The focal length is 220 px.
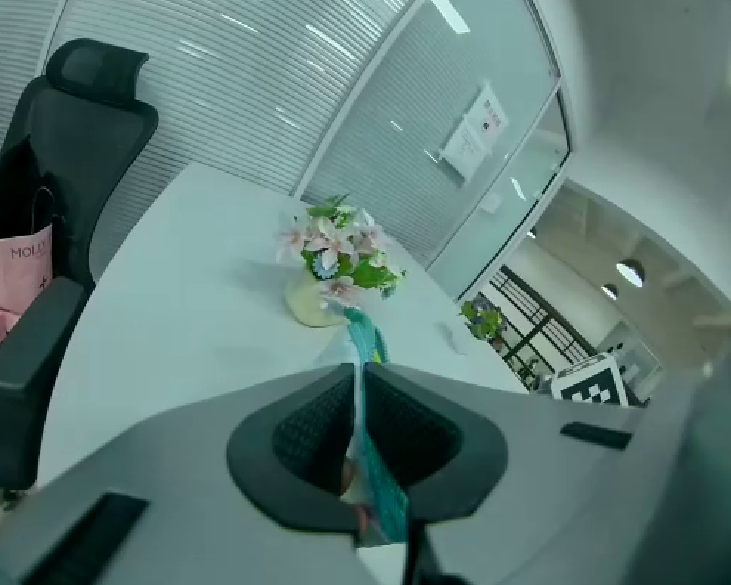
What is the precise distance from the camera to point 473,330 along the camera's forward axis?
55.3cm

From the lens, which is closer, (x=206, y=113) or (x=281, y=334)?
(x=281, y=334)

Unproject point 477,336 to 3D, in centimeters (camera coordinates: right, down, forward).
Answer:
(28.8, 11.8, 54.8)

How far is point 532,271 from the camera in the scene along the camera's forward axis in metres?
2.917

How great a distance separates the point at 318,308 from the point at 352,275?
7.3 cm

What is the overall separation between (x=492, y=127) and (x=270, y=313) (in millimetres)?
1428

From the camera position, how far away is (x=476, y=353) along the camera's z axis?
25.21 inches

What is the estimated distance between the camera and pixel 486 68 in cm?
69.2

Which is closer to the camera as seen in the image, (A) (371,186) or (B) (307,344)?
(B) (307,344)

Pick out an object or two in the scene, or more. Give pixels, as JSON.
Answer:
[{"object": "pencil pouch", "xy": [362, 341]}]

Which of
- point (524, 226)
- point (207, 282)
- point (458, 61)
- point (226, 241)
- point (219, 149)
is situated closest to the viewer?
point (207, 282)

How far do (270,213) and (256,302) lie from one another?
0.369 m

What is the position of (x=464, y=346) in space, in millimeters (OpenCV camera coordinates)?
(267, 151, 583)

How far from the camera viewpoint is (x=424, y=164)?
0.974 metres

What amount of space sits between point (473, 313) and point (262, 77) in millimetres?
960

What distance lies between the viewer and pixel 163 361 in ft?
0.616

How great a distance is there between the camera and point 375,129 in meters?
0.758

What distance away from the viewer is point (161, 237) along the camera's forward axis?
288mm
